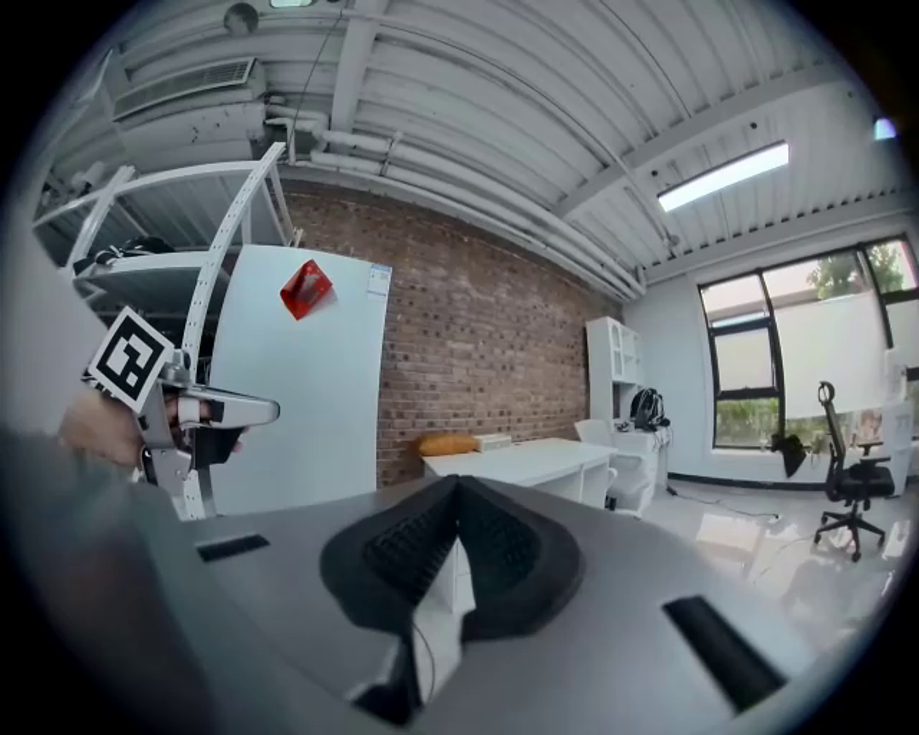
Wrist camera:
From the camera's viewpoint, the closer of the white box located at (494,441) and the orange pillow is the orange pillow.
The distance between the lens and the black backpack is 175cm.
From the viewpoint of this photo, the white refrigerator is 56cm away.
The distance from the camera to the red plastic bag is 54cm.
